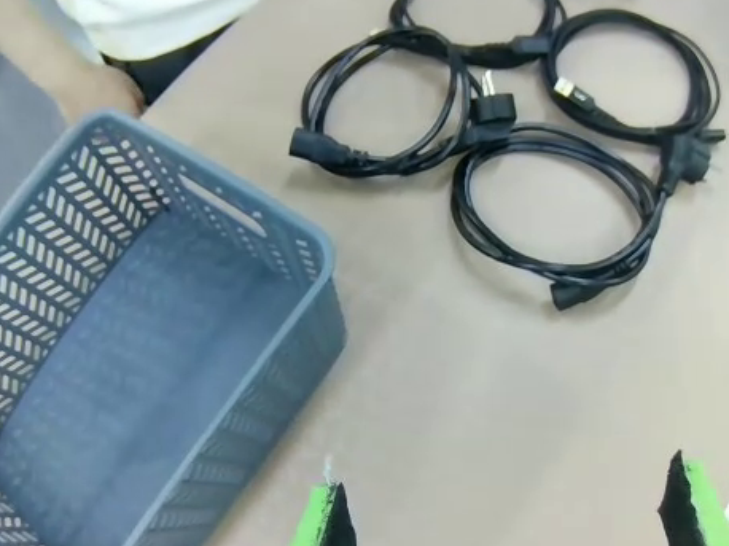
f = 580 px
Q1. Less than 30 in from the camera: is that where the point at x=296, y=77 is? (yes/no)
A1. Yes

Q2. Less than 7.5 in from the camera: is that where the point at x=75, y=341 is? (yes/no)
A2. No

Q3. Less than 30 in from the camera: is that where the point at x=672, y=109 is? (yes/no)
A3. Yes

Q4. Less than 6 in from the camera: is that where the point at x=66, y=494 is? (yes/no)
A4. No

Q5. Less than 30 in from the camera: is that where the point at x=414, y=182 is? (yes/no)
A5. Yes

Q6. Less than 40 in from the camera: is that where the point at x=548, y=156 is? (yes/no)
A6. Yes

